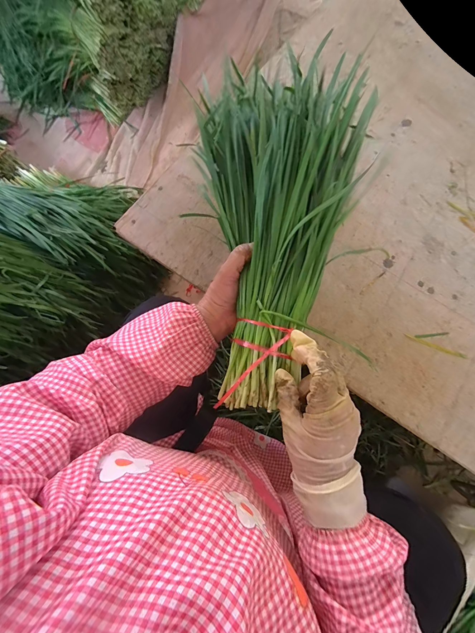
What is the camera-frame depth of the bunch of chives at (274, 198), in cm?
29.0
